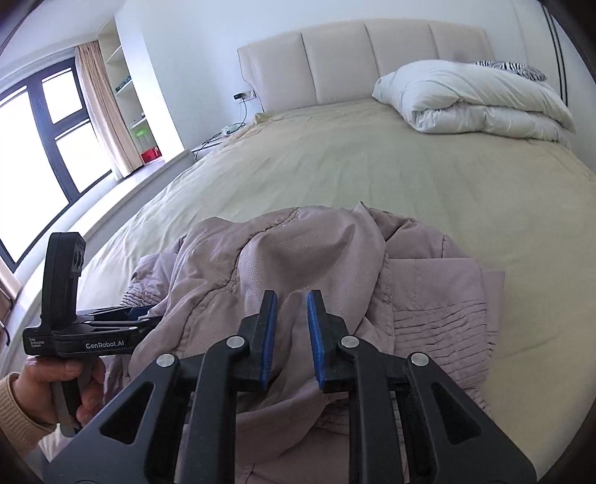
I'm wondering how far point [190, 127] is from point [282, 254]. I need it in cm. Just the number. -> 243.4
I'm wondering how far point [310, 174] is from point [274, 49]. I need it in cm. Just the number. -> 149.6
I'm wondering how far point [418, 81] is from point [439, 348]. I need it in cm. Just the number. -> 76.9
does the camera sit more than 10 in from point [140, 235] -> yes
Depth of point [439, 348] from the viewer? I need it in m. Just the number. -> 0.134
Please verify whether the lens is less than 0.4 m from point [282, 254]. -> yes
